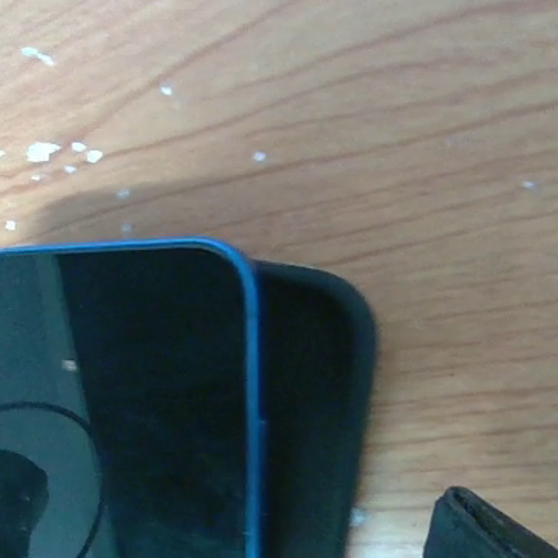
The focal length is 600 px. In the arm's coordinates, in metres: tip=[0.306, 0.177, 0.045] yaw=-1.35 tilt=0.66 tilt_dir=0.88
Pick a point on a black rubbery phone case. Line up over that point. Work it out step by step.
Black rubbery phone case: at (316, 322)
Going straight down, the gripper lands at: (244, 479)
Offset right in the image ~ 0.012 m
Offset up in the image ~ 0.029 m
Image right, in the arm's axes = (cos(yaw), sin(yaw)) = (cos(-1.35), sin(-1.35)) = (0.219, -0.976)
Image up, in the arm's axes = (-sin(yaw), cos(yaw)) = (0.976, 0.219)
Move = offset right * image right + offset up * image up = 0.012 * (0.219, -0.976) + 0.029 * (0.976, 0.219) = (0.031, -0.005) m
Goal = tip + move = (0.306, 0.177) + (0.031, -0.005) = (0.337, 0.172) m
Distance to move = sqrt(0.031**2 + (-0.005)**2) = 0.031 m
Lined up before moving (within 0.02 m)? 0.031 >= 0.02, so no
